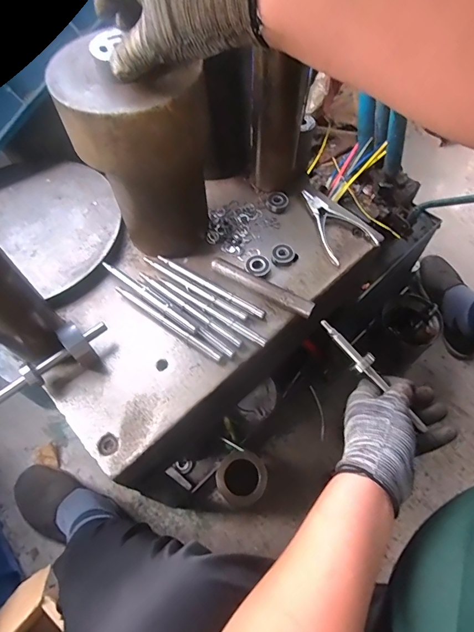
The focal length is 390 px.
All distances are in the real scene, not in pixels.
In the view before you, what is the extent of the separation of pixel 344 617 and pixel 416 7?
405 mm

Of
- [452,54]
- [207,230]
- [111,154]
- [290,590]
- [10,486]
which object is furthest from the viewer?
[10,486]

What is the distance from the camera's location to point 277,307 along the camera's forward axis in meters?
0.49

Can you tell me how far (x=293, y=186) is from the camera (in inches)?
22.72

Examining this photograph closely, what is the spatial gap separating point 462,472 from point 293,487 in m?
0.34

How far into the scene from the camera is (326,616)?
27.7 cm

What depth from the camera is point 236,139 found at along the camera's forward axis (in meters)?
0.56

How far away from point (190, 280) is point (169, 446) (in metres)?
0.45

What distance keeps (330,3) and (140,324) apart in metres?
0.36

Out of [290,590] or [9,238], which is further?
[9,238]

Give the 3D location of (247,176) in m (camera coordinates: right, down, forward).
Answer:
(0.016, -0.216, 0.602)

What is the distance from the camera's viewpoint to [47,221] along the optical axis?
54.1 cm

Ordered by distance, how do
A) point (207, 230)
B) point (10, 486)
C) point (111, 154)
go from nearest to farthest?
point (111, 154), point (207, 230), point (10, 486)

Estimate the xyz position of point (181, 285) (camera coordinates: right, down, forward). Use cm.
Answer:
(-7.1, -3.8, 49.8)

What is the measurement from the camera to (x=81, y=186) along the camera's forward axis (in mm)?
566

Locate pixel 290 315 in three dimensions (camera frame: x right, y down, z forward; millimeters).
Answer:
(66, 0, 481)

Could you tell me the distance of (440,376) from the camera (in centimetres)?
88.6

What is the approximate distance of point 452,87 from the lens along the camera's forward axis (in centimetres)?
24.7

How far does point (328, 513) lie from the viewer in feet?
1.08

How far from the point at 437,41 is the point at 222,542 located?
31.39 inches

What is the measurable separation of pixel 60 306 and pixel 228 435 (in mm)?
454

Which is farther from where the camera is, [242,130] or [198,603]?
[242,130]

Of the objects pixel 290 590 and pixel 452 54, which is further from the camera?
pixel 290 590
